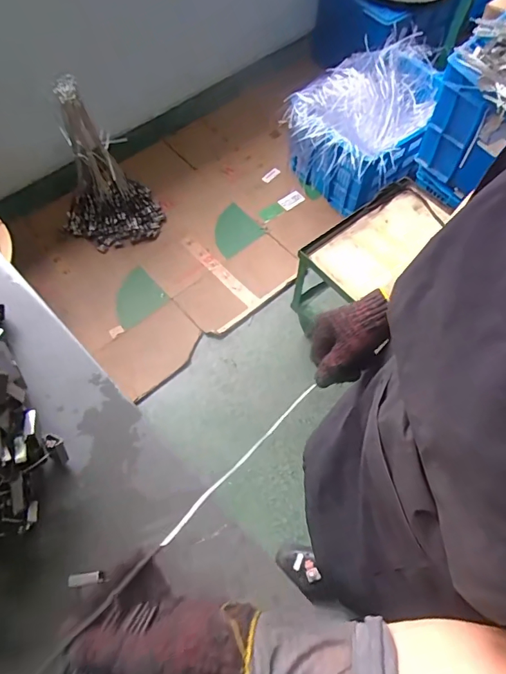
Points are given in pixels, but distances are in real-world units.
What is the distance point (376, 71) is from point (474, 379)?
1652mm

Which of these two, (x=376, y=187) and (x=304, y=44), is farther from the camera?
(x=304, y=44)

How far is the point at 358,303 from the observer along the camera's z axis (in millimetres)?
528

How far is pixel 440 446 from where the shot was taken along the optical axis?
11.48 inches

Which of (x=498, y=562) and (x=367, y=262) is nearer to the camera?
(x=498, y=562)

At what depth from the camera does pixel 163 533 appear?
1.648ft

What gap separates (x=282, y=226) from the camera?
5.565 feet

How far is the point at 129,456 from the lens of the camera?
0.554 meters

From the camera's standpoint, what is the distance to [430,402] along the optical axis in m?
0.304

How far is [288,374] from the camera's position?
142.0 cm

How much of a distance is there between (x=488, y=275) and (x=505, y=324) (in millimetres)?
33

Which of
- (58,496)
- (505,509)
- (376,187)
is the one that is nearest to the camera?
(505,509)

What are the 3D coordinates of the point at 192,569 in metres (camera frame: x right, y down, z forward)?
(-0.066, 0.256, 0.478)

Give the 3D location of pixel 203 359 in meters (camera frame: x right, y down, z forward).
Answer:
(-0.165, 0.076, 1.438)

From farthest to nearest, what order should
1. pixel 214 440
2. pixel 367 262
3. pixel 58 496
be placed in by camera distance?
pixel 214 440 > pixel 367 262 > pixel 58 496

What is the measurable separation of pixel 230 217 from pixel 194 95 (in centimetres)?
60.6

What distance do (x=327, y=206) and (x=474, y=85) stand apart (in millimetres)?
746

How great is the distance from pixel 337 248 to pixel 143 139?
3.778 ft

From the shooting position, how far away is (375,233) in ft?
3.846

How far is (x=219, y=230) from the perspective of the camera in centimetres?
164.6

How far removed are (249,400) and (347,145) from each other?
88.9 cm

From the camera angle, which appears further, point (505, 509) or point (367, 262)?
point (367, 262)

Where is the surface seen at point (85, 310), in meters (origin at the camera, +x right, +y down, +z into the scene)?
(-0.624, -0.097, 1.619)
